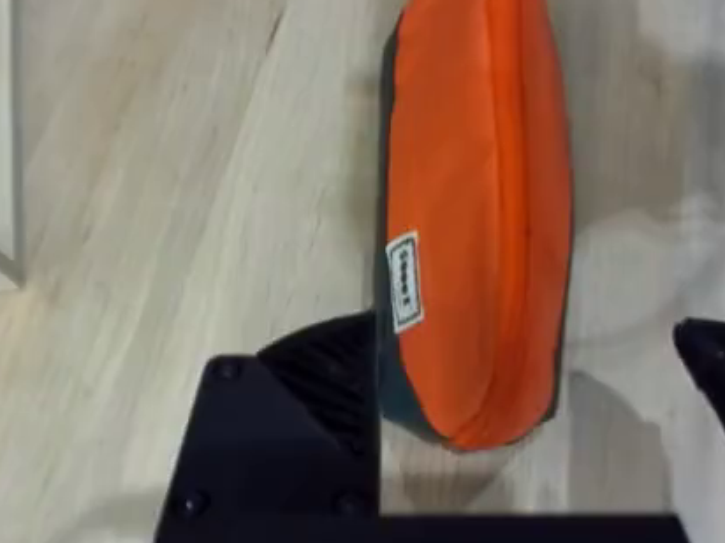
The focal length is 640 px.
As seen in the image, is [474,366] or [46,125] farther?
[46,125]

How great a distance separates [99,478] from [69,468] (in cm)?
1.3

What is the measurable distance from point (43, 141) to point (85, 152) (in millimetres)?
22

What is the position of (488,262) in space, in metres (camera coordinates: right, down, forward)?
(0.041, -0.003, 0.204)

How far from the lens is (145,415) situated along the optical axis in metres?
0.278

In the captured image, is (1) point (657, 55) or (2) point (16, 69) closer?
(2) point (16, 69)

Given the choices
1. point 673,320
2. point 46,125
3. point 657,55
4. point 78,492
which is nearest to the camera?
point 78,492

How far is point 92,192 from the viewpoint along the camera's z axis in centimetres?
31.6

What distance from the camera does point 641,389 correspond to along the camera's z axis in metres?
0.289

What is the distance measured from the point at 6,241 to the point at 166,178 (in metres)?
0.076

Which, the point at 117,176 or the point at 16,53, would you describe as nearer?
the point at 117,176

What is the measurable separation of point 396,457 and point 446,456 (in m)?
0.022

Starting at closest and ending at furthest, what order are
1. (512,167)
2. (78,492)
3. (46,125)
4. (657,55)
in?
(512,167) < (78,492) < (46,125) < (657,55)

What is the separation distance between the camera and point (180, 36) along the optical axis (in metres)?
0.351

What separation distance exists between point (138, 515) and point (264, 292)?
108 millimetres

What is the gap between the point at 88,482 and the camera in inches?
10.53

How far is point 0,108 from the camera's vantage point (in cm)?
32.1

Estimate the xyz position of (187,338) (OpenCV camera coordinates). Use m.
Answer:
(-0.079, 0.030, 0.291)

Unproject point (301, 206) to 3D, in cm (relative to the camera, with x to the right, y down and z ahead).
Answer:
(-2.9, -3.2, 31.7)

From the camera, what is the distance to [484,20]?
0.224 metres

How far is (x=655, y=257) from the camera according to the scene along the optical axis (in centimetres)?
31.4

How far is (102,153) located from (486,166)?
7.99 inches

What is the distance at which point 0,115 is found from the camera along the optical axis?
319 millimetres
